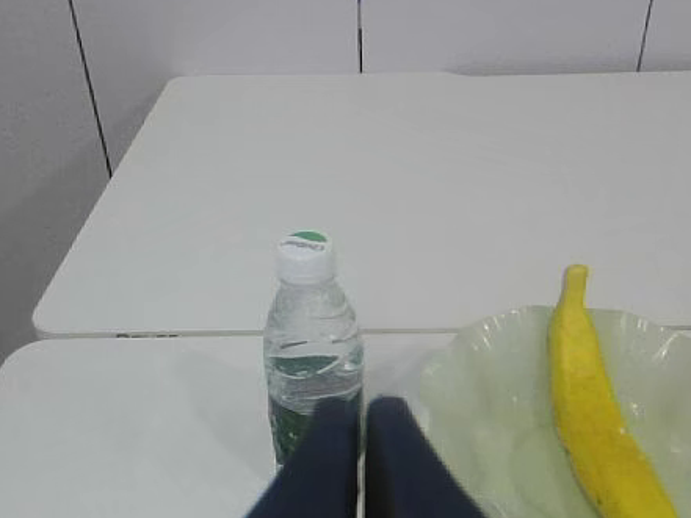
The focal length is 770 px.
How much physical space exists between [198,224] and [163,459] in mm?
310

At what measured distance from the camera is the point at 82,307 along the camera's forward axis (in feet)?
2.198

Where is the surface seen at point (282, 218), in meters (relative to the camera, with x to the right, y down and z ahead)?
(-0.064, -0.042, 0.784)

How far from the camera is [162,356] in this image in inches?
24.06

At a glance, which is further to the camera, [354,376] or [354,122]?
[354,122]

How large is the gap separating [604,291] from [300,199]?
323 mm

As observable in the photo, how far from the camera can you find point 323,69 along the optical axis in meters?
1.106

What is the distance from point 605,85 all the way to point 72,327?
0.764m

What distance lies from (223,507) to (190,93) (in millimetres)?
716

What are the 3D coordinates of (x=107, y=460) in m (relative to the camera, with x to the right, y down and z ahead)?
(-0.161, 0.137, 0.525)

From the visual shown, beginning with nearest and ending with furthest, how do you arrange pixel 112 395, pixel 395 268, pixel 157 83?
1. pixel 112 395
2. pixel 395 268
3. pixel 157 83

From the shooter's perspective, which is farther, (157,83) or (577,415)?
(157,83)

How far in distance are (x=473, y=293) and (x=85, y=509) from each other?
352mm

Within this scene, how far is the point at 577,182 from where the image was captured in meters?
0.828

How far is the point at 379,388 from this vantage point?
57.3cm

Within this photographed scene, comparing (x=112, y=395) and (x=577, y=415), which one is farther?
(x=112, y=395)

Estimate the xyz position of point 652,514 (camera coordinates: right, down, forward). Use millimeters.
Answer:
(166, 138, 422)

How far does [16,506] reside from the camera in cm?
49.7

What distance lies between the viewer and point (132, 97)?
1141 mm

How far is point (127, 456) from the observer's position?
1.728 feet

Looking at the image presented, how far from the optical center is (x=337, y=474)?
3.65 inches

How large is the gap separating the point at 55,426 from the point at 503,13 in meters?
0.796

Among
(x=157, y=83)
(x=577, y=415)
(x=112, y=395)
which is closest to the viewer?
(x=577, y=415)
